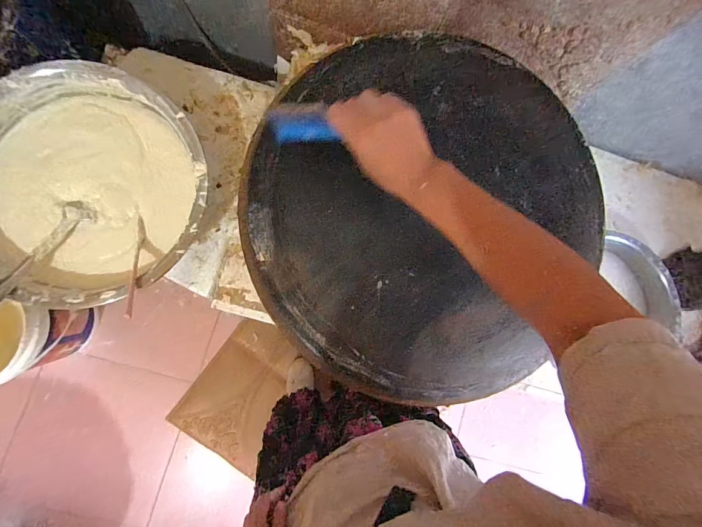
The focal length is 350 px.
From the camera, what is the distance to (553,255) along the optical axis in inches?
13.66

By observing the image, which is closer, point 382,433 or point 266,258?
point 266,258

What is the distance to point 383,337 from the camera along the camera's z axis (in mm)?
486

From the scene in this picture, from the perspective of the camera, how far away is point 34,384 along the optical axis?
3.924 feet

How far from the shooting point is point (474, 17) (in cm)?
62.6

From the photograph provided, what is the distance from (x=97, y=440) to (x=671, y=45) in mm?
1927

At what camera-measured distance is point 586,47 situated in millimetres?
625

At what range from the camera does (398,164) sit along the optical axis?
387mm

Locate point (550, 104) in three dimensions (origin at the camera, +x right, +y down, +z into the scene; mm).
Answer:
(304, -242, 537)

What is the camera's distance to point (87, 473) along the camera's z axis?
1280mm

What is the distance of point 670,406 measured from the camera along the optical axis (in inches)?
9.04

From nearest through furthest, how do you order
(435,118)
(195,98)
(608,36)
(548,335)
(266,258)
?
(548,335) → (266,258) → (435,118) → (608,36) → (195,98)

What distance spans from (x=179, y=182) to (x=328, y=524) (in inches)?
24.77

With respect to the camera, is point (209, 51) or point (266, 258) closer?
point (266, 258)

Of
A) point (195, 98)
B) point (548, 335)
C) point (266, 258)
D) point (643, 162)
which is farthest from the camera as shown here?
point (643, 162)

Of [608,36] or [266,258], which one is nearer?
[266,258]

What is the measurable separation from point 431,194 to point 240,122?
0.563 metres

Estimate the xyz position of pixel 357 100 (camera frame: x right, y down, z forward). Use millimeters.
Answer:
(8, -184, 398)

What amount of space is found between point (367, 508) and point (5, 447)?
1.379 m

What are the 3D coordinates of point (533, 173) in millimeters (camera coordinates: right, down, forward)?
(275, -136, 528)

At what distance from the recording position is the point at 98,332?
122.7 centimetres

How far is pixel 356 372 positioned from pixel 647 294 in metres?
0.715

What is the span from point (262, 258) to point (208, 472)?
118.4cm
